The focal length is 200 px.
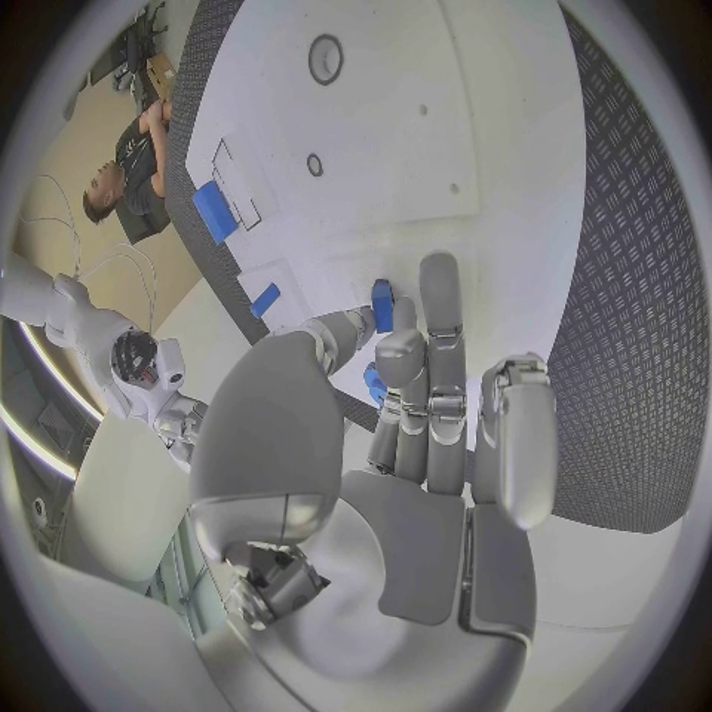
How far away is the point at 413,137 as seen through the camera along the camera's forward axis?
0.216 ft

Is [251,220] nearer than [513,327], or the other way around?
[513,327]

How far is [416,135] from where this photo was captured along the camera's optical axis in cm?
6.5

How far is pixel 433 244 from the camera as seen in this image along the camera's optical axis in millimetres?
98

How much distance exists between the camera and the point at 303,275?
0.625 ft

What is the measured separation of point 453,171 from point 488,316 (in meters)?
0.069

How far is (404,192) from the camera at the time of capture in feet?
0.280

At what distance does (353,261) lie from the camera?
140 mm

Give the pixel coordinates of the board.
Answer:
[445, 120]

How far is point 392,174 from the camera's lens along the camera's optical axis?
8.2 cm

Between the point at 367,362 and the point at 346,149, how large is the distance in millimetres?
179

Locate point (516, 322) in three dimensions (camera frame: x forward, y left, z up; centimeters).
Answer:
(9.5, -9.0, 1.7)

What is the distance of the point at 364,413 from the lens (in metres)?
0.382

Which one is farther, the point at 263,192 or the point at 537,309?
the point at 263,192

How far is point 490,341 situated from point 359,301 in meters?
0.102

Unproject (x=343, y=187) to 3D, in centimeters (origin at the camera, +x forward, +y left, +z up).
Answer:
(10.1, 1.0, 8.0)

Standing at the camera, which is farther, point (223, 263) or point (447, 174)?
point (223, 263)

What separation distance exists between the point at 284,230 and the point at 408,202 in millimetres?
124
